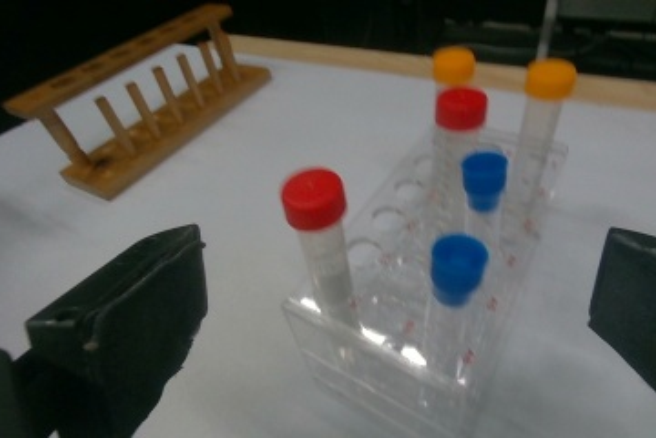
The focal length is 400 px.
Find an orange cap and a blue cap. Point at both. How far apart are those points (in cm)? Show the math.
Orange cap: pixel (551, 75), depth ≈ 17.7 cm
Blue cap: pixel (483, 165), depth ≈ 14.1 cm
Difference across the image ≈ 6.1 cm
Depth difference = 17.7 - 14.1 = 3.6 cm
Distance = sqrt(difference across the image^2 + depth difference^2) = sqrt(6.1^2 + 3.6^2) = 7.1 cm
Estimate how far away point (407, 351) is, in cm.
14.5
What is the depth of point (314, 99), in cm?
43.9
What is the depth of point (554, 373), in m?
0.200
